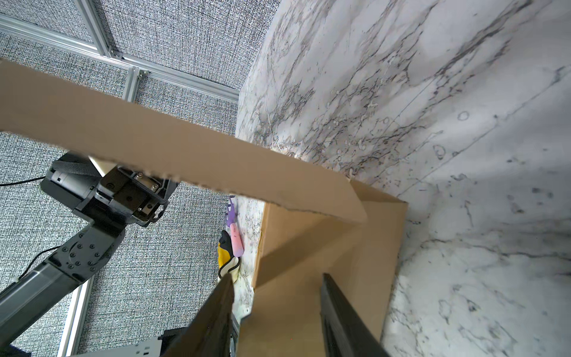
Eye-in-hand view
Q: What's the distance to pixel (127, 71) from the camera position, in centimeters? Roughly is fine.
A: Roughly 75 cm
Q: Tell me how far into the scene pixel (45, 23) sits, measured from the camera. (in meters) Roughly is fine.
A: Roughly 0.63 m
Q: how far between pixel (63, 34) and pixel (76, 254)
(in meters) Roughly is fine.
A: Roughly 0.79 m
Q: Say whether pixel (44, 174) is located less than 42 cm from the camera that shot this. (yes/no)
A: No
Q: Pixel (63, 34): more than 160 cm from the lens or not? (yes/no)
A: No
